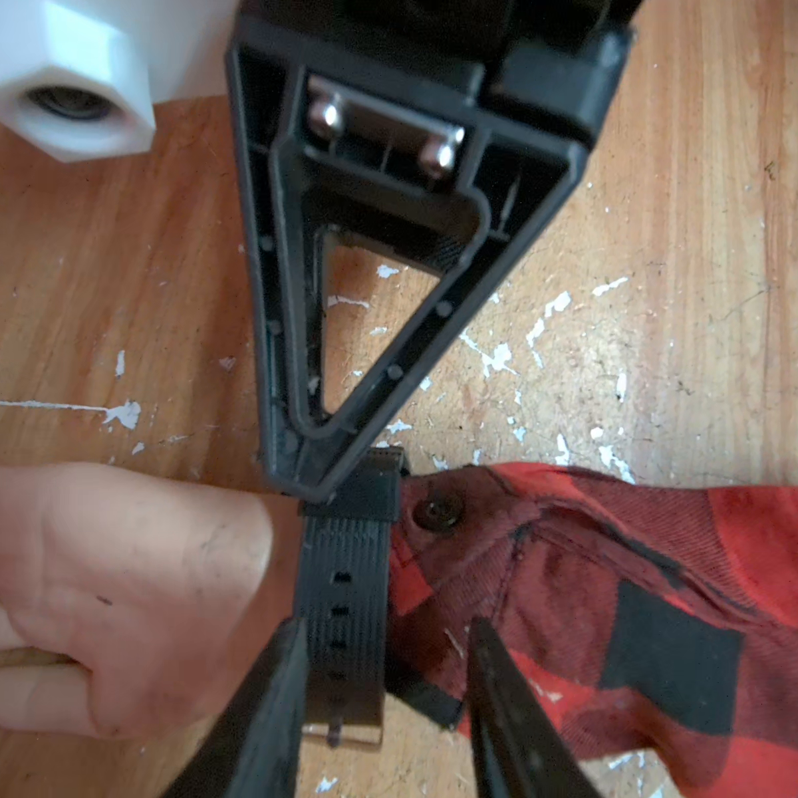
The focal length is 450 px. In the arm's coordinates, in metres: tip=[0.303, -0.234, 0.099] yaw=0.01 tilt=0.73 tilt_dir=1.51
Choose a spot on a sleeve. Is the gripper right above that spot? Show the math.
Sleeve: at (768, 633)
Going straight down, the gripper lands at: (381, 630)
Offset right in the image ≈ 0.095 m
Offset up in the image ≈ -0.003 m
Image right, in the arm's axes = (cos(yaw), sin(yaw)) = (cos(0.01), sin(0.01)) = (1.000, 0.010)
Image up, in the arm's axes = (-sin(yaw), cos(yaw)) = (-0.010, 1.000)
Move = offset right · image right + offset up · image up = 0.095 · (1.000, 0.010) + (-0.003) · (-0.010, 1.000) = (0.095, -0.002) m
New position = tip + move = (0.303, -0.234) + (0.095, -0.002) = (0.398, -0.236) m
Distance to move = √(0.095² + (-0.002)²) = 0.095 m
Lined up (within 0.02 m)? 0.095 ≥ 0.02, so no
